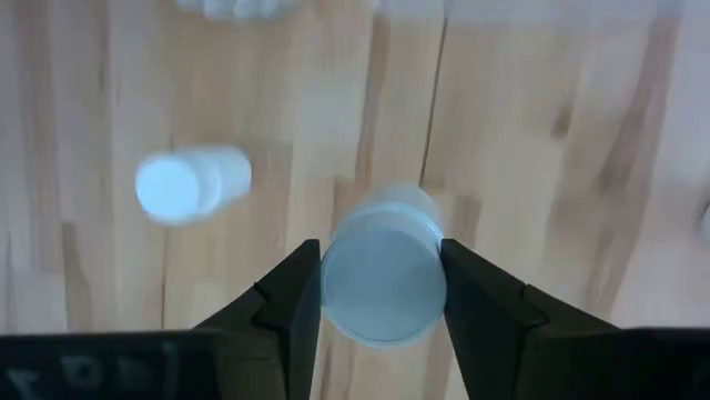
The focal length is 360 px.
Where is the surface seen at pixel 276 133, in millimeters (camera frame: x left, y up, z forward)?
(52, 44, 246)

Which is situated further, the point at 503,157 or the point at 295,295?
the point at 503,157

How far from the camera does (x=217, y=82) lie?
0.794ft

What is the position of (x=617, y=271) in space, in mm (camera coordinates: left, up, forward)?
(-182, -50, 247)

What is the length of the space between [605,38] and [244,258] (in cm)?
27.8

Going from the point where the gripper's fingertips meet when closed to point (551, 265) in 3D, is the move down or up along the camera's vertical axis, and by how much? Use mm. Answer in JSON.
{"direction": "down", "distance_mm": 27}

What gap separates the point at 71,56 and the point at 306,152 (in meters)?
0.177

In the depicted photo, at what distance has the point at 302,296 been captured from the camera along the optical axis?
7.7cm

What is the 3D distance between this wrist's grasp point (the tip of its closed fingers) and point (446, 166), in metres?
0.147

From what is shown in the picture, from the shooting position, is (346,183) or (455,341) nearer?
(455,341)

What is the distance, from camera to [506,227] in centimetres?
24.7

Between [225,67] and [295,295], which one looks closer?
[295,295]

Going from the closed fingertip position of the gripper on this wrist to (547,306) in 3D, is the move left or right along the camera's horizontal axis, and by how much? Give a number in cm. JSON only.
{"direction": "right", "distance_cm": 2.5}

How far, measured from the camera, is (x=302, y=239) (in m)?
0.260

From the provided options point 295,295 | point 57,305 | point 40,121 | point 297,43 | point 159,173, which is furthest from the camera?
point 57,305

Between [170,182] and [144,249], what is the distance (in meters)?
0.120

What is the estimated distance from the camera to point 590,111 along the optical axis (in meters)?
0.228

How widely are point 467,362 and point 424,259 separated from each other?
0.026m

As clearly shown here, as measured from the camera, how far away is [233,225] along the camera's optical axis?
0.862ft

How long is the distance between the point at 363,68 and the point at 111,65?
0.570 feet

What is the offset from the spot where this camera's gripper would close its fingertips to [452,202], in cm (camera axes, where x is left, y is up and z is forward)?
(-5.6, 1.6, 13.6)

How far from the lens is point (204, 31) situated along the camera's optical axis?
23.5 centimetres

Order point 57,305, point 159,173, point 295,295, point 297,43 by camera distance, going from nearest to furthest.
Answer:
point 295,295 → point 159,173 → point 297,43 → point 57,305

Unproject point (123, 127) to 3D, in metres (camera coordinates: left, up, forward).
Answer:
(0.164, 0.051, 0.255)

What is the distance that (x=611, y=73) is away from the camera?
222mm

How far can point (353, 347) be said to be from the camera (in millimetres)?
277
